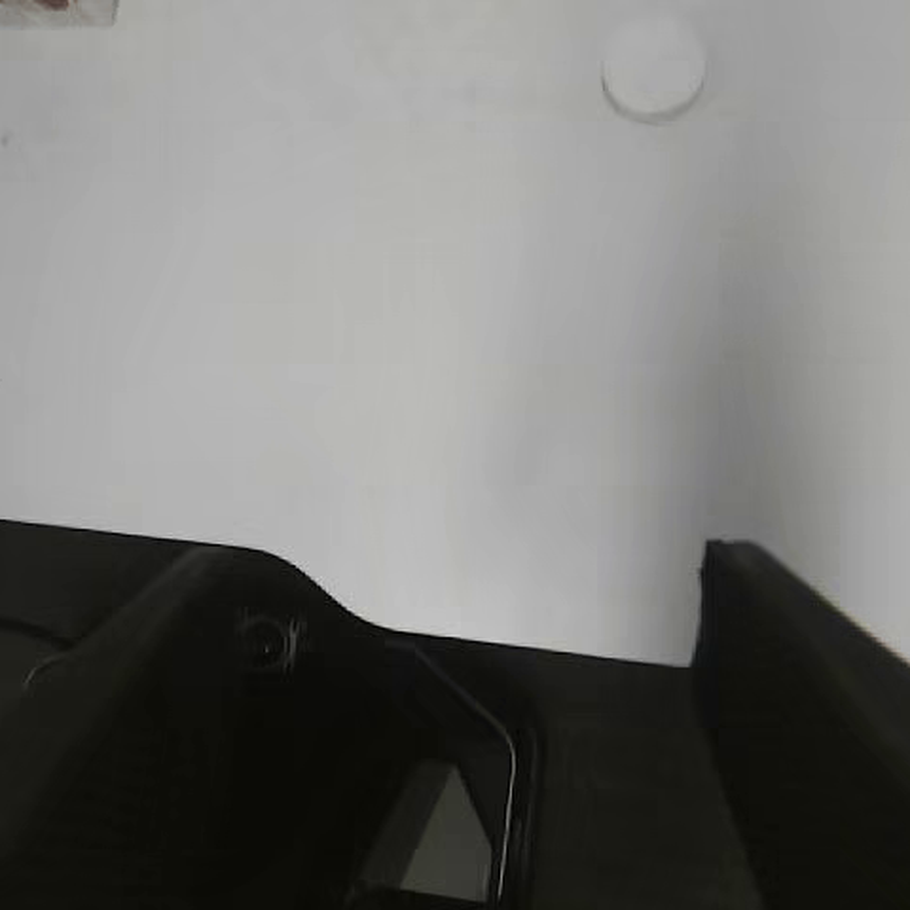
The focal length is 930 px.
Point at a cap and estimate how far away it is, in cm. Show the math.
Location: (655, 69)
Opposite edges: (601, 68), (706, 68)
Size in pixels = 706 − 601 = 105 px
True size ≈ 4.0 cm
Distance = focal length × true size / size in pixels = 930 × 4.0 / 105 = 35.4 cm
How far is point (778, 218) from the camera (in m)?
0.36
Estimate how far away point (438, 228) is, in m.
0.37
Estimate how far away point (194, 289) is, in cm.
38.2
